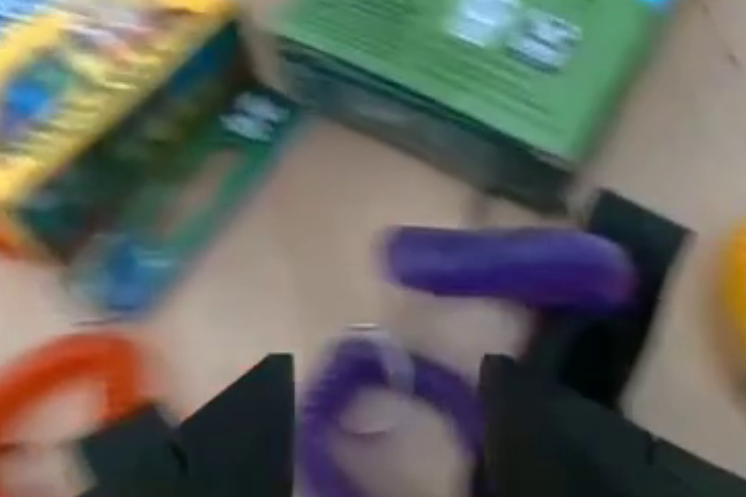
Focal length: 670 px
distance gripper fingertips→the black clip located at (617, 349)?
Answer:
Looks like 4.1 cm.
